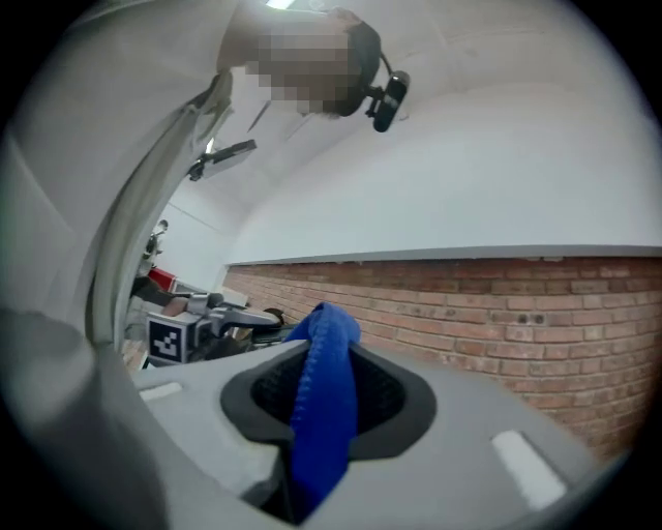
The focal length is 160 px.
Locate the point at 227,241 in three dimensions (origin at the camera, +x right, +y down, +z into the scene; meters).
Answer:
(-2.513, -0.568, 3.357)

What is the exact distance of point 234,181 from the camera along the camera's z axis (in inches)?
115.84

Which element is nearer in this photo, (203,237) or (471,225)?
(471,225)

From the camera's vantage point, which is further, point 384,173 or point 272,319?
point 384,173

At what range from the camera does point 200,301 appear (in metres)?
0.19

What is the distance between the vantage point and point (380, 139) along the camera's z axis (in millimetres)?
1108

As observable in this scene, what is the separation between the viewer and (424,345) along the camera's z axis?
0.54 m

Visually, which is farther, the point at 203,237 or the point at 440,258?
the point at 203,237

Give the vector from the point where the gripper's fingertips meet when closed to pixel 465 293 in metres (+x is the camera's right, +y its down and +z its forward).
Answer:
(0.541, 0.059, 0.402)

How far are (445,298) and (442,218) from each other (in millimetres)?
326

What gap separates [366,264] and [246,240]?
2.33 metres

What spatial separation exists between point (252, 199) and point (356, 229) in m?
3.56

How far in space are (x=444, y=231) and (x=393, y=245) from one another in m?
0.22

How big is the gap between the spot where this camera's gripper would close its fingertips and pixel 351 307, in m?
0.77

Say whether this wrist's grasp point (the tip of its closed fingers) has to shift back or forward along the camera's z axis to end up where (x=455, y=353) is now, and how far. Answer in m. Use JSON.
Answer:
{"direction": "forward", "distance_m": 0.344}

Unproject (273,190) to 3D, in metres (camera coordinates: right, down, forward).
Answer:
(-1.088, -1.395, 2.692)

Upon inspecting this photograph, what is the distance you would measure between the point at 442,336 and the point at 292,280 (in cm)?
113.3

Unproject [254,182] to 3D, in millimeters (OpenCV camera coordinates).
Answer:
(-1597, -1724, 2871)

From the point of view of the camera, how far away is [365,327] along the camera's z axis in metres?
0.74

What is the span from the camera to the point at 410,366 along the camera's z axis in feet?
0.22

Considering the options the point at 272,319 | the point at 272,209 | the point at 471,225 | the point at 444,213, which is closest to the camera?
the point at 272,319

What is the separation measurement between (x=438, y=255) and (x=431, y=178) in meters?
0.40

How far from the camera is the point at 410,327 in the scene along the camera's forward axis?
0.60 meters

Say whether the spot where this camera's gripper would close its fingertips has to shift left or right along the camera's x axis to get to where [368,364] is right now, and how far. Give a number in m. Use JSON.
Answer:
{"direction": "right", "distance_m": 0.028}

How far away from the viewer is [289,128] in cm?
171.6

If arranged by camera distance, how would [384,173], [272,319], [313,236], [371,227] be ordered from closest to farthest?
1. [272,319]
2. [371,227]
3. [384,173]
4. [313,236]

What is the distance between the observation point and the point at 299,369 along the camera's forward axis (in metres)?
0.09
